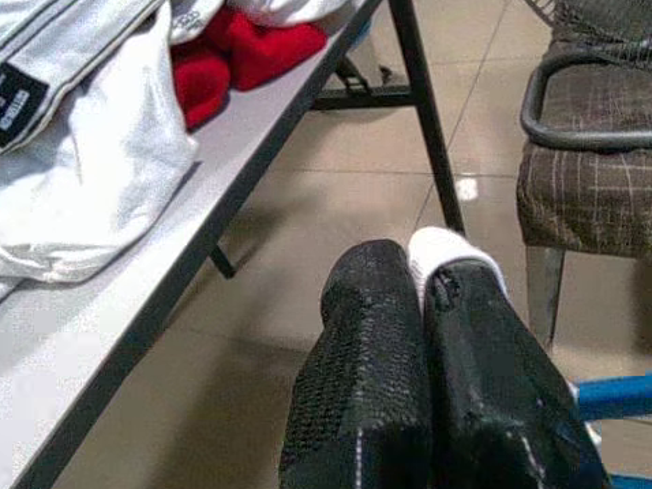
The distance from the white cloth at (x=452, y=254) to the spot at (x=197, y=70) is 30.5 centimetres.
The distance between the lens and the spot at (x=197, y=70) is 34.9 centimetres.
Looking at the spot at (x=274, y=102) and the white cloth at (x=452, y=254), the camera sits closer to the white cloth at (x=452, y=254).
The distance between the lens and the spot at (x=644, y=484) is 10.9 centimetres.
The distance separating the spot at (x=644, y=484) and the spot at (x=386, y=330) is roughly 8.0 centimetres.
